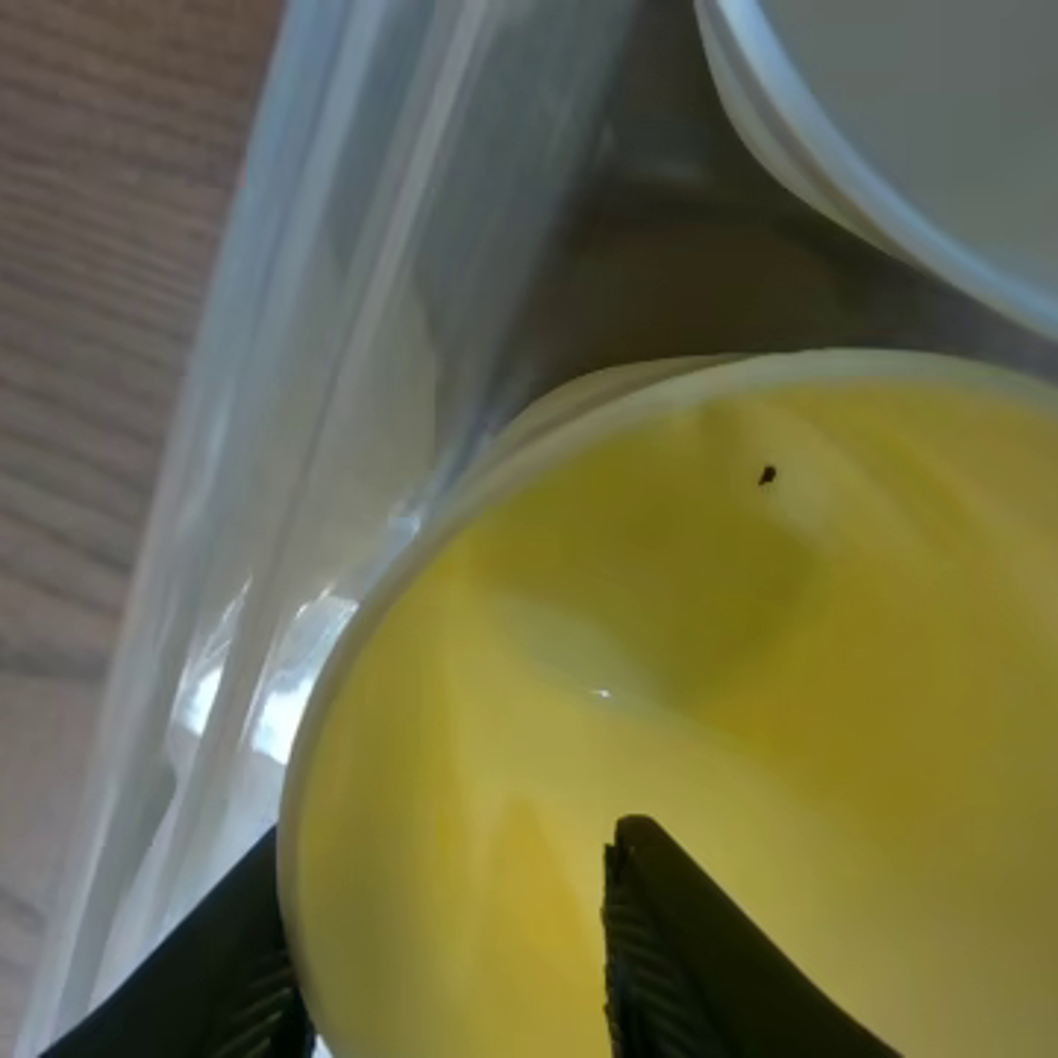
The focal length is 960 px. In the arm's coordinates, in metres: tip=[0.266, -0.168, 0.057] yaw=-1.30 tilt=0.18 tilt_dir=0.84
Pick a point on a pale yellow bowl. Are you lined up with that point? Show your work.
Pale yellow bowl: at (706, 615)
Where the gripper would land: (477, 610)
Offset right in the picture: about 0.034 m
Offset up in the picture: about 0.007 m
Picture right, in the arm's axes = (cos(yaw), sin(yaw)) = (cos(-1.30), sin(-1.30)) = (0.267, -0.964)
Picture up, in the arm's axes = (-sin(yaw), cos(yaw)) = (0.964, 0.267)
Move = offset right * picture right + offset up * picture up = 0.034 * (0.267, -0.964) + 0.007 * (0.964, 0.267) = (0.016, -0.031) m
Target = tip + move = (0.266, -0.168) + (0.016, -0.031) = (0.282, -0.199) m
Distance to move = sqrt(0.016^2 + (-0.031)^2) = 0.035 m
Lined up (within 0.02 m)? 0.035 >= 0.02, so no
